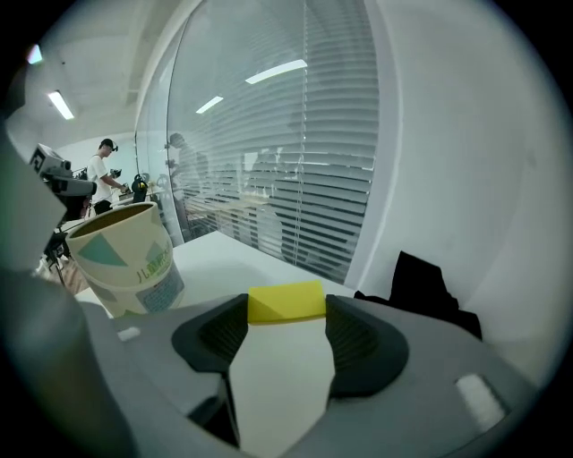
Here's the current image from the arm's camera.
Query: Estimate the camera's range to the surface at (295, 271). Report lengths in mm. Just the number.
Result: 326
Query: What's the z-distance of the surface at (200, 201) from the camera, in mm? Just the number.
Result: 604
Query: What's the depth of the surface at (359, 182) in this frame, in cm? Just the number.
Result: 25.1
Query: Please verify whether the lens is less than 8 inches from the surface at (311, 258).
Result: No.
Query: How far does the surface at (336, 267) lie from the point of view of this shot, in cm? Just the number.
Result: 33.0
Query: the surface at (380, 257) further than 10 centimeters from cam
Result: Yes.
